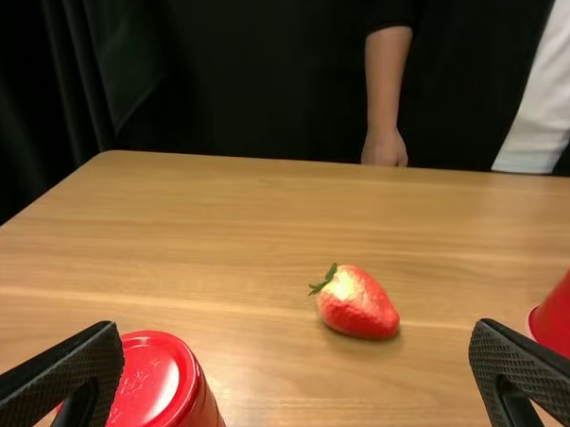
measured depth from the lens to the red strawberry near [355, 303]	31.1cm
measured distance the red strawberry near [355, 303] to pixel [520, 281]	21.4cm
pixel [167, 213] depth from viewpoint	49.7cm
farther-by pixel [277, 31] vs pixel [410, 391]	31.3cm
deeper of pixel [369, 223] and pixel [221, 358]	pixel [369, 223]
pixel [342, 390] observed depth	28.7cm
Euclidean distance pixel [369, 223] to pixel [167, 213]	26.8cm
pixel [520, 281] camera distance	39.5cm
